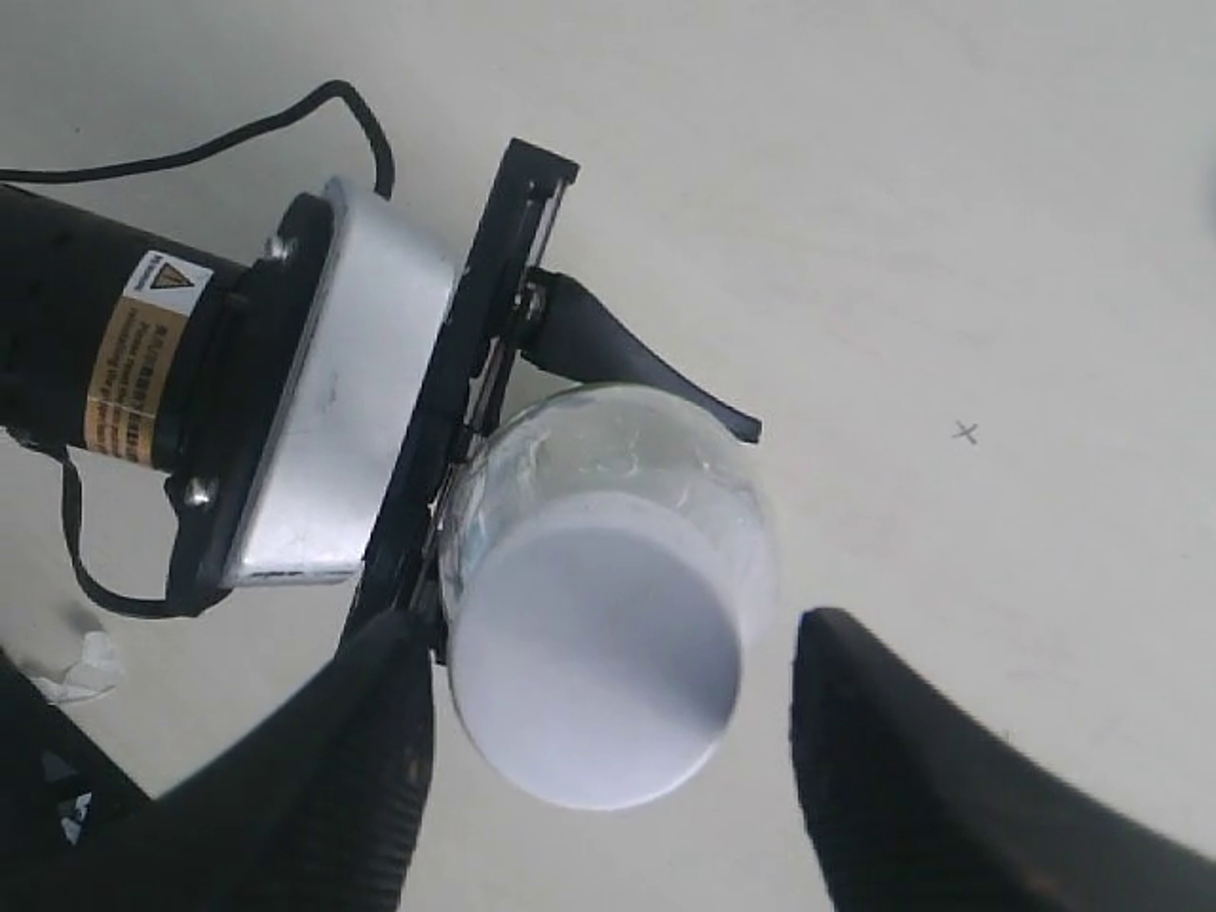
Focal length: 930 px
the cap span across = 3.9 cm
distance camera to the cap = 12.3 cm
